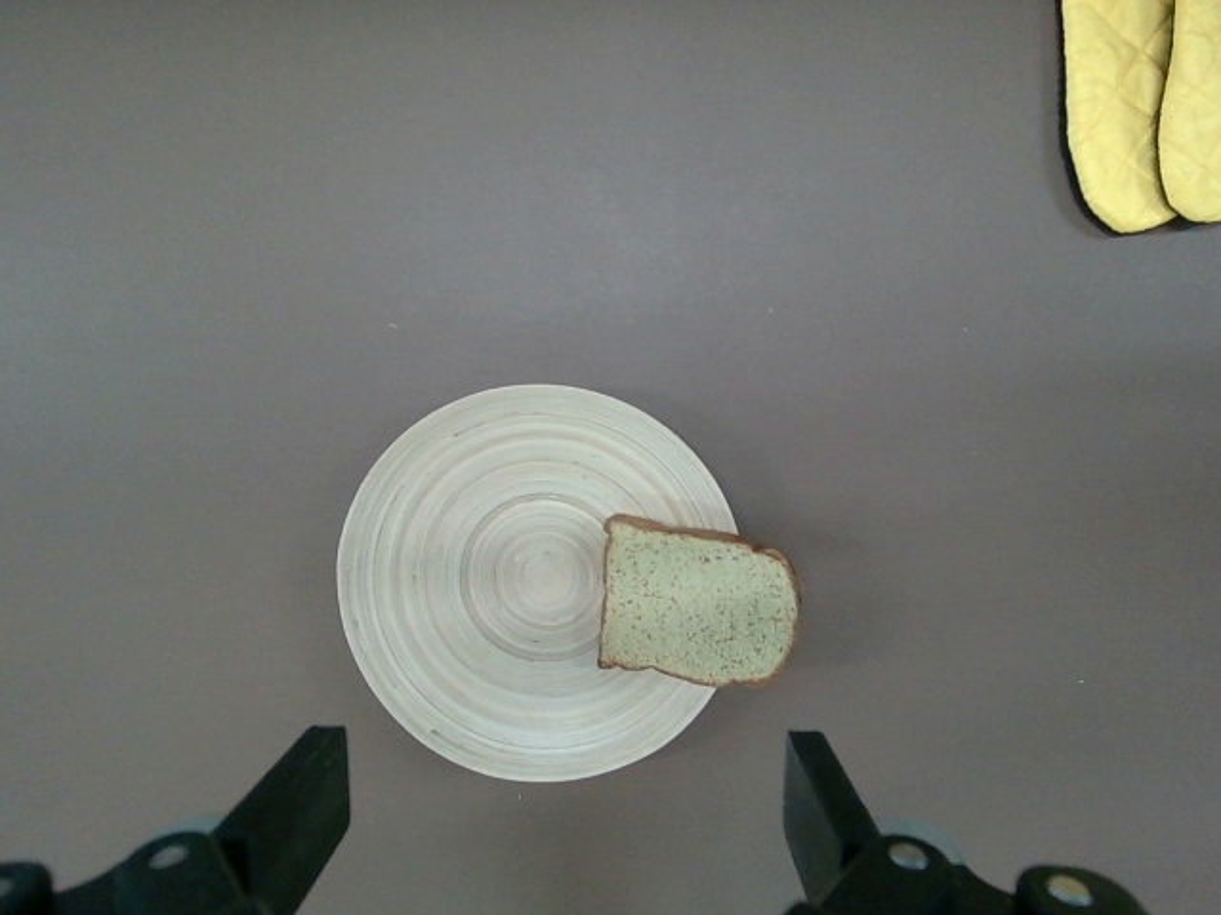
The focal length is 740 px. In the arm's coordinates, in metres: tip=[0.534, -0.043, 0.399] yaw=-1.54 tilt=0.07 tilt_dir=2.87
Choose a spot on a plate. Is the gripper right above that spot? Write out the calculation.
Plate: at (472, 542)
Where the gripper would land: (613, 469)
Offset right in the image ≈ -0.110 m
Offset up in the image ≈ -0.056 m
Image right, in the arm's axes = (cos(yaw), sin(yaw)) = (cos(-1.54), sin(-1.54)) = (0.031, -1.000)
Image up, in the arm's axes = (-sin(yaw), cos(yaw)) = (1.000, 0.031)
Move = offset right × image right + offset up × image up = -0.110 × (0.031, -1.000) + (-0.056) × (1.000, 0.031) = (-0.059, 0.108) m
Goal = tip + move = (0.534, -0.043) + (-0.059, 0.108) = (0.475, 0.065) m
Distance to move = √((-0.059)² + 0.108²) = 0.123 m
Lined up (within 0.02 m)? 0.123 ≥ 0.02, so no
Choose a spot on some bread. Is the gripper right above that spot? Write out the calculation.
Bread: at (701, 601)
Where the gripper would land: (613, 469)
Offset right in the image ≈ 0.060 m
Offset up in the image ≈ -0.091 m
Image right, in the arm's axes = (cos(yaw), sin(yaw)) = (cos(-1.54), sin(-1.54)) = (0.031, -1.000)
Image up, in the arm's axes = (-sin(yaw), cos(yaw)) = (1.000, 0.031)
Move = offset right × image right + offset up × image up = 0.060 × (0.031, -1.000) + (-0.091) × (1.000, 0.031) = (-0.089, -0.063) m
Goal = tip + move = (0.534, -0.043) + (-0.089, -0.063) = (0.445, -0.106) m
Distance to move = √((-0.089)² + (-0.063)²) = 0.109 m
Lined up (within 0.02 m)? 0.109 ≥ 0.02, so no
